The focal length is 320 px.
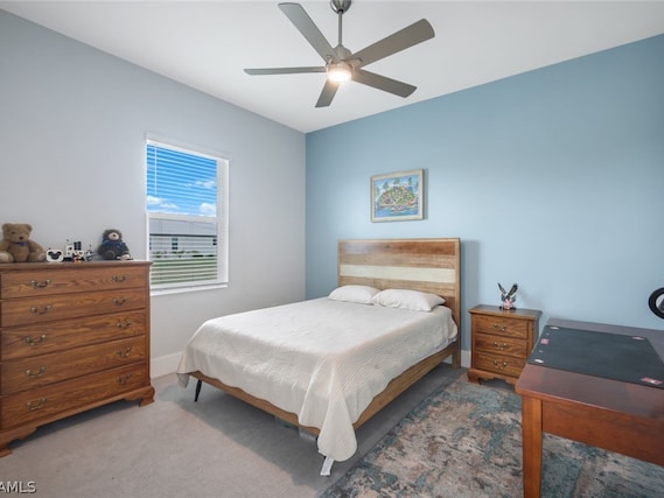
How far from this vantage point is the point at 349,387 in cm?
182

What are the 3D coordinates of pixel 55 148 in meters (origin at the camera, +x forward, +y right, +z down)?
(2.50, -2.19, -0.79)

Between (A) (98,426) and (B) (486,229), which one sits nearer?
(A) (98,426)

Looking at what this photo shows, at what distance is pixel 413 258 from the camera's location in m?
3.68

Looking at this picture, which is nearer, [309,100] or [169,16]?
[169,16]

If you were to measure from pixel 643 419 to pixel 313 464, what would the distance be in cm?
157

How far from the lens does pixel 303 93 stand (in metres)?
3.48

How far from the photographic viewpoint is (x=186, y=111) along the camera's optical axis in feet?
11.0

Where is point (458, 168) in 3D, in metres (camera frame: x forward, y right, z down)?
(3.53, 1.38, -0.88)

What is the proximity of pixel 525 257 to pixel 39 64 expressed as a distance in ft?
14.6

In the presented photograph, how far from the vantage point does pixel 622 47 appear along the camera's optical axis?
8.86ft

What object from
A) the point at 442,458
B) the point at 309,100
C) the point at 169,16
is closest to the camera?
the point at 442,458

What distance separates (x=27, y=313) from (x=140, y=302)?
679mm

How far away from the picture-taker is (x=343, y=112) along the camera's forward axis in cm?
404

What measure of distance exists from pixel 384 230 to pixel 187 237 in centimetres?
232

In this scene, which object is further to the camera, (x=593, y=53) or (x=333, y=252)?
(x=333, y=252)

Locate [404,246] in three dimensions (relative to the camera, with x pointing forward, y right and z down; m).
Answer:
(3.75, 0.84, -0.03)

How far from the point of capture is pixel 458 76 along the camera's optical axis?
3182 millimetres

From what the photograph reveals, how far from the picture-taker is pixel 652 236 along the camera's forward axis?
8.52 ft

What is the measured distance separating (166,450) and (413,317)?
2.08 m

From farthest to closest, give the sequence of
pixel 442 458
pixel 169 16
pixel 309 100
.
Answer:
1. pixel 309 100
2. pixel 169 16
3. pixel 442 458

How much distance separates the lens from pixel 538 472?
1.27 meters

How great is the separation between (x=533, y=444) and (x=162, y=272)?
3295mm
